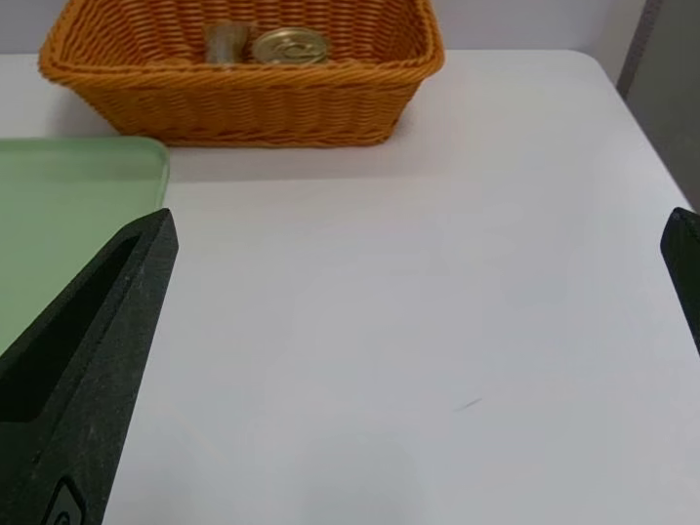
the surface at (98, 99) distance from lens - 18.1 inches
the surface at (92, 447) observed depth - 3.3 inches
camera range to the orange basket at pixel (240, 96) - 18.1 inches
